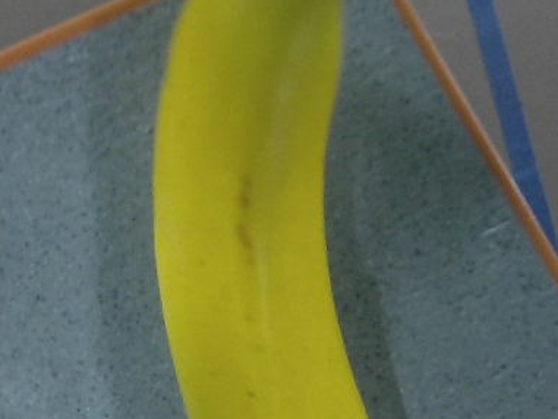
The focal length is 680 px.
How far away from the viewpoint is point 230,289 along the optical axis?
16.5 cm

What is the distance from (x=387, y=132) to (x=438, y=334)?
57 mm

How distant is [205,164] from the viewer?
168mm

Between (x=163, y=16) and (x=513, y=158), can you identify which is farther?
(x=513, y=158)

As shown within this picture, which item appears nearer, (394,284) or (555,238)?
(394,284)

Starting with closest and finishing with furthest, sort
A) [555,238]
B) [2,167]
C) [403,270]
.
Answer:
[2,167] → [403,270] → [555,238]

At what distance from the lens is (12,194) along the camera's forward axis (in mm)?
166

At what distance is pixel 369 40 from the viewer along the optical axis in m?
0.183

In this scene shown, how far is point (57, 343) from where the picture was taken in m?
0.169

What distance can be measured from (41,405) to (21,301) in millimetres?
27

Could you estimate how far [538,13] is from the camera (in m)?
0.263

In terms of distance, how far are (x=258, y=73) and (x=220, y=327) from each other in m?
0.063

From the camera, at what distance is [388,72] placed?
0.184m

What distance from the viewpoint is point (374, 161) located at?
0.186 m

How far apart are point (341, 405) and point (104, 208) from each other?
0.079 m

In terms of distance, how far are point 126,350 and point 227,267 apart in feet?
0.117

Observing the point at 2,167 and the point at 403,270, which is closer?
the point at 2,167

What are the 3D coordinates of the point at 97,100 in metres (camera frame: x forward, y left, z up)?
(0.171, 0.046, 0.027)

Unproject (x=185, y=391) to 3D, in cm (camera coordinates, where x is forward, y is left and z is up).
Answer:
(16.8, 2.3, -4.6)

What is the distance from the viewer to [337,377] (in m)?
0.176

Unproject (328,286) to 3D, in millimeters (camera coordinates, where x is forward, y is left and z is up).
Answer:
(182, -13, -21)

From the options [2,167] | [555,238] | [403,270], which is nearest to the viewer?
[2,167]

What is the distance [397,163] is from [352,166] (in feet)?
0.040
